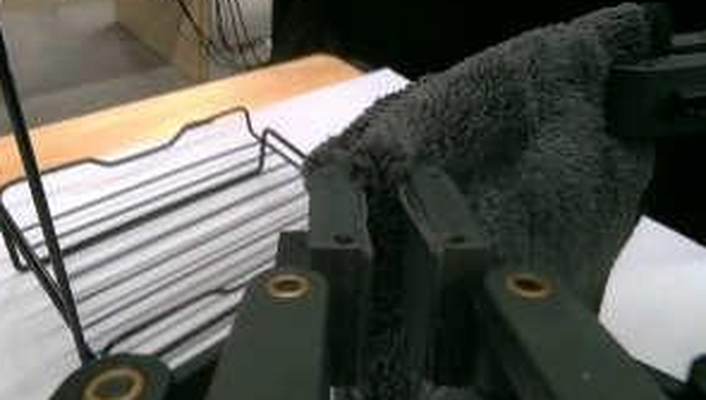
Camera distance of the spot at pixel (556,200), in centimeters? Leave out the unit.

16.4

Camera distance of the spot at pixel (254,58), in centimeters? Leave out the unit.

186.9

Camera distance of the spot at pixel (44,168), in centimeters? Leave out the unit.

42.0

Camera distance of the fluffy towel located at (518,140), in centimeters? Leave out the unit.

15.7

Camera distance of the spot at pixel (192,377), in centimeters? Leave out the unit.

6.4

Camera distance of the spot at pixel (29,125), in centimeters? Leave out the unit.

138.3

